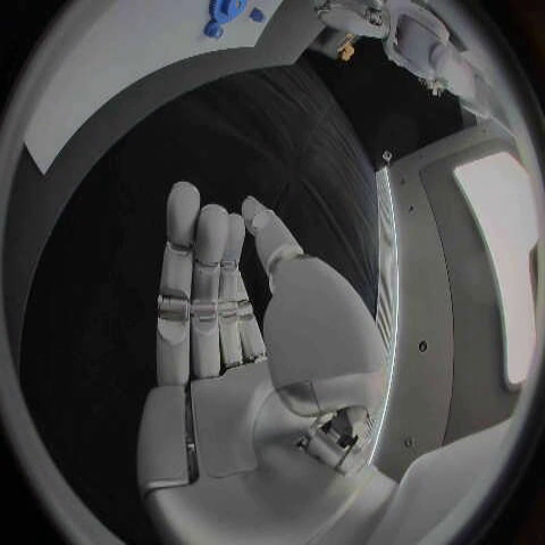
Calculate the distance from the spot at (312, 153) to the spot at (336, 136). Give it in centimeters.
66.1 cm
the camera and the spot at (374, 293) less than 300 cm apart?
Yes.
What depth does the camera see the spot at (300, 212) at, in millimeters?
Estimated at 883 mm.
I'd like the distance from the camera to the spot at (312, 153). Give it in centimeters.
Looks like 103.0 cm.
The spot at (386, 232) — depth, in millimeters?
1648 mm, roughly.
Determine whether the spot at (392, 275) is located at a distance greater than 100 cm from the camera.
Yes.
